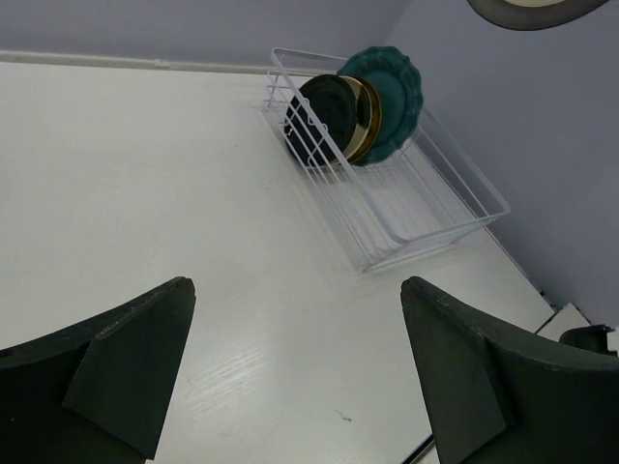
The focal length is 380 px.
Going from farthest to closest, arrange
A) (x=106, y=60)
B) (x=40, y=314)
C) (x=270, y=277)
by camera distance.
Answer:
1. (x=106, y=60)
2. (x=270, y=277)
3. (x=40, y=314)

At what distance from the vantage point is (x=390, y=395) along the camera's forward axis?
47.4cm

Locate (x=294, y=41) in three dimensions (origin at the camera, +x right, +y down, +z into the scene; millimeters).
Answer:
(-38, -424, 811)

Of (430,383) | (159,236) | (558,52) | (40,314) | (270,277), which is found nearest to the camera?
(430,383)

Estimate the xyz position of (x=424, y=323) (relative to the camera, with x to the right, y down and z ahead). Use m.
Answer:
(0.035, 0.027, 0.118)

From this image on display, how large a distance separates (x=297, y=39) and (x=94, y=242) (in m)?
0.619

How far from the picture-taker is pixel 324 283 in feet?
1.741

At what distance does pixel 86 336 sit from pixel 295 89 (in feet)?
1.884

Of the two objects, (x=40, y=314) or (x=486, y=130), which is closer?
(x=40, y=314)

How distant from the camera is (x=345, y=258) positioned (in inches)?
22.72

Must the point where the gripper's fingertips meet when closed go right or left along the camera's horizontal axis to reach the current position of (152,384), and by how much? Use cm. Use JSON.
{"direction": "left", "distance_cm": 4.0}

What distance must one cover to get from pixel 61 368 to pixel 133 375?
0.030m

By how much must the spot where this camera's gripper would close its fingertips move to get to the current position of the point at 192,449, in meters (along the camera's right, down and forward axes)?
(-0.106, 0.182, 0.202)

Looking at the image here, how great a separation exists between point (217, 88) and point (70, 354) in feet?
2.261

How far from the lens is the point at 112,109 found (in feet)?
1.792

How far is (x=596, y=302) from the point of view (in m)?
0.732

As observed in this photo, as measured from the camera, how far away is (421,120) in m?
0.927

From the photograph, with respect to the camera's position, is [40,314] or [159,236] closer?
[40,314]

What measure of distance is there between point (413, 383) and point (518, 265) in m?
0.453

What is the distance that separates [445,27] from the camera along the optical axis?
0.834m

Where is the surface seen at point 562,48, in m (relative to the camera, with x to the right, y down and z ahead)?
(0.457, -0.345, 0.683)

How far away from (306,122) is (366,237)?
0.215 metres

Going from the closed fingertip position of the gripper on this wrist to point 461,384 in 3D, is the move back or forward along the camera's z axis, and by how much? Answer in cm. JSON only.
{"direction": "back", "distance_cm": 6.1}

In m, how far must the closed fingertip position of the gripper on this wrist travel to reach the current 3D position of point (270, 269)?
0.360

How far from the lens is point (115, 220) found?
0.448 m

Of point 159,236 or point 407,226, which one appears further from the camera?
point 407,226

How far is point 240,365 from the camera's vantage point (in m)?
0.415
